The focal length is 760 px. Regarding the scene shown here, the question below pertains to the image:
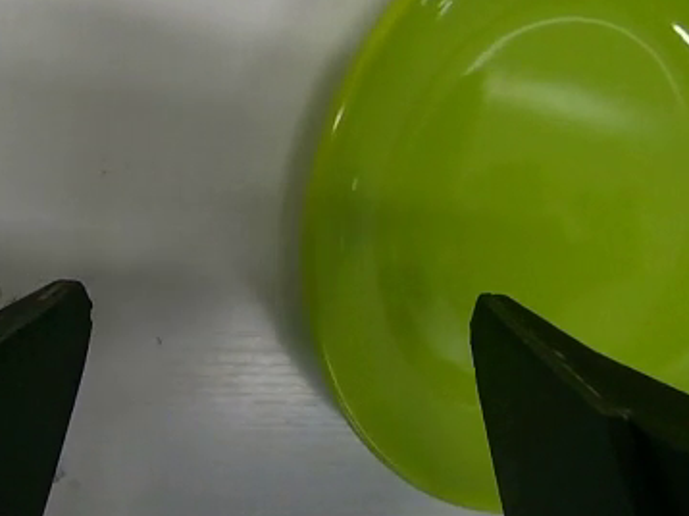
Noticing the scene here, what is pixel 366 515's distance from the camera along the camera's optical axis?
0.650 feet

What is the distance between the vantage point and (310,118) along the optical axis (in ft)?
0.54

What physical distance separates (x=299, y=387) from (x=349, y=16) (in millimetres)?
86

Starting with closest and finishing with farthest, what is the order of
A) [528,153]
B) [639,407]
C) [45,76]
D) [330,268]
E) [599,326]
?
1. [639,407]
2. [45,76]
3. [330,268]
4. [528,153]
5. [599,326]

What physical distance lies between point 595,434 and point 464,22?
0.11 meters

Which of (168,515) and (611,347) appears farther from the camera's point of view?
(611,347)

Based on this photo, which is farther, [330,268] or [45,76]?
[330,268]

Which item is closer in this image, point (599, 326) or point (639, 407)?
point (639, 407)

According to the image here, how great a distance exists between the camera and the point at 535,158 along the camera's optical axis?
0.619 feet

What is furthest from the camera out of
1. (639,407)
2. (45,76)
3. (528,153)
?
(528,153)

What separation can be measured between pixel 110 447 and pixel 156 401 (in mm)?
14

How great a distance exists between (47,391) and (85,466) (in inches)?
1.50

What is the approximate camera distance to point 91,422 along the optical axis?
160mm

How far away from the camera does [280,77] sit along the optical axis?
159 millimetres

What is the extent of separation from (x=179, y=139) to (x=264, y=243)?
0.098ft

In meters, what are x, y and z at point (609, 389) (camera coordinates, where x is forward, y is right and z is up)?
(0.095, 0.032, -0.016)

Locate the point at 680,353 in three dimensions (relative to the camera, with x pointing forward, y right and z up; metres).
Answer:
(0.221, 0.095, -0.027)

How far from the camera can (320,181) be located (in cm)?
15.8

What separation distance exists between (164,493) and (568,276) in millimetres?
115

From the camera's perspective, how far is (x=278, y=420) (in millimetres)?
180

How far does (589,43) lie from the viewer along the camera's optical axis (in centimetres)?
18.6

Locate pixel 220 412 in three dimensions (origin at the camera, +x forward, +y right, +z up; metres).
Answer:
(0.173, -0.028, -0.035)

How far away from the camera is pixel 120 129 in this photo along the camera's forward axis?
148 mm
